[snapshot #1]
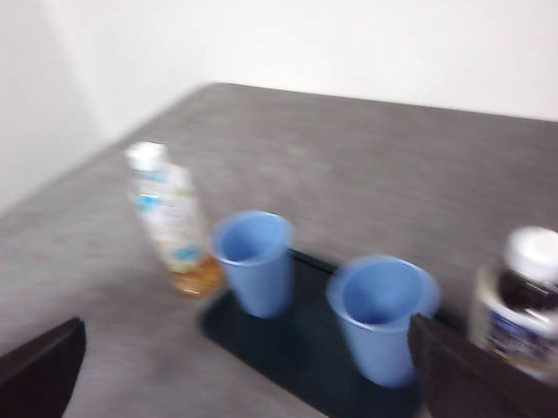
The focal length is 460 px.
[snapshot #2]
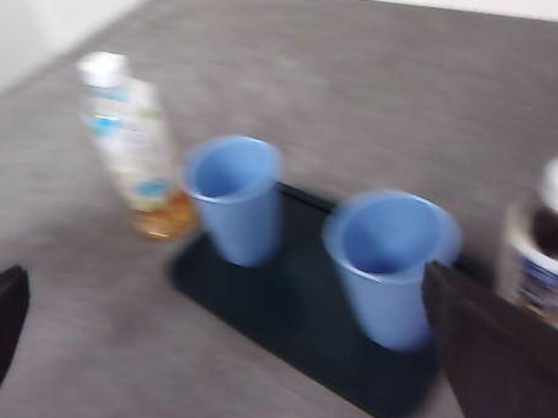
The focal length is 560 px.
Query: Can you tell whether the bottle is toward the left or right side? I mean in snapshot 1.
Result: left
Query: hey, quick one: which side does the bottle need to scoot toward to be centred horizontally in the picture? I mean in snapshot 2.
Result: right
